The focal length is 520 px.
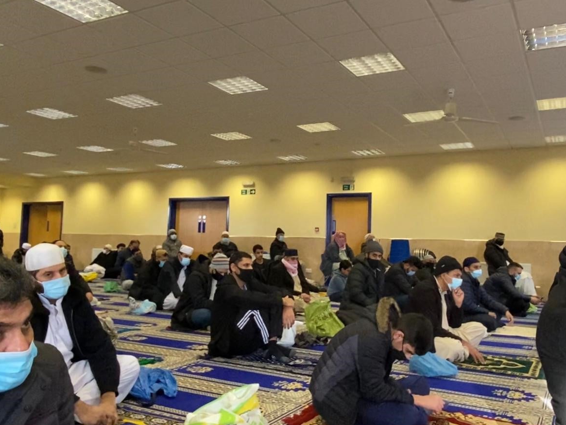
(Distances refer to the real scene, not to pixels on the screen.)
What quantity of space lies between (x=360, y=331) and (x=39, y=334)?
5.54 feet

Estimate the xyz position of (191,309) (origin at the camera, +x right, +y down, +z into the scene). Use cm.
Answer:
(-104, 110, 589)

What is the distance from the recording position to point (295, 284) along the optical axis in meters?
9.10

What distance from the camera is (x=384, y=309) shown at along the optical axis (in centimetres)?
276

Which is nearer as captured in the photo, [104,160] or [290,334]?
[290,334]

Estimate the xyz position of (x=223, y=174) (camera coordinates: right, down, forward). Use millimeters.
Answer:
(-1626, -1047, 14243)

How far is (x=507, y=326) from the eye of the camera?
6594 millimetres

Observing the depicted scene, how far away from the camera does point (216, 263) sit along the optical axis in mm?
5457

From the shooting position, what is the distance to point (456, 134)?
931 cm

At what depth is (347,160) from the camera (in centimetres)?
1247

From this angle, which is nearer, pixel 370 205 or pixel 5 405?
pixel 5 405

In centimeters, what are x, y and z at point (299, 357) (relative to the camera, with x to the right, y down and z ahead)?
(15, 132, 473)

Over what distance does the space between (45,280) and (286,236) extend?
10.5 metres

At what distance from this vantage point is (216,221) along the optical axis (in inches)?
571

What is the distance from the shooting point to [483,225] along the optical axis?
10.9 meters

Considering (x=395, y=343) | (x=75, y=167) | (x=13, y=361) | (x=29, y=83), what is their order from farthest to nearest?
(x=75, y=167) → (x=29, y=83) → (x=395, y=343) → (x=13, y=361)

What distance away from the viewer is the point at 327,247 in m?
10.8

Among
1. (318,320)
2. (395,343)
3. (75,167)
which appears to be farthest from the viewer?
(75,167)

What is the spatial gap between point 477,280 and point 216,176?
30.8 ft

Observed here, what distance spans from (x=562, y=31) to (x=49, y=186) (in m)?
16.7

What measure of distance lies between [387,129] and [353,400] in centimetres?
682

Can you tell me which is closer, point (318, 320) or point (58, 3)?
point (58, 3)

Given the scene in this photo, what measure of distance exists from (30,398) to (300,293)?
6.70 metres
